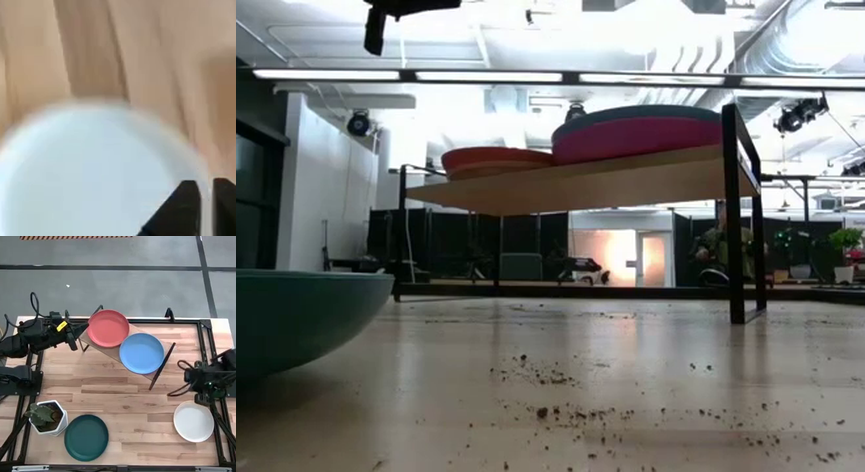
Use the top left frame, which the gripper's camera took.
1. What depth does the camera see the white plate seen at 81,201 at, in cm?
Roughly 30.2 cm
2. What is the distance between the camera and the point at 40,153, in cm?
Roughly 30.6 cm
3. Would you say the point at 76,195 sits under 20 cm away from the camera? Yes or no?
No
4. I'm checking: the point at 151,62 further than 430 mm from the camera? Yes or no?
No
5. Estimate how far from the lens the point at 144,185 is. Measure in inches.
Roughly 11.2 in
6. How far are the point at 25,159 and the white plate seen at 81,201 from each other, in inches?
Roughly 2.1 in
